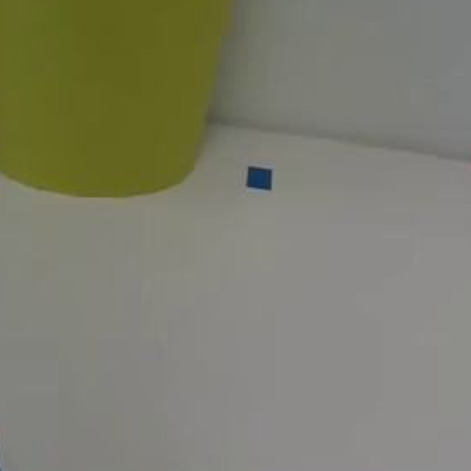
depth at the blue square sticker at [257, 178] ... 51.3 cm
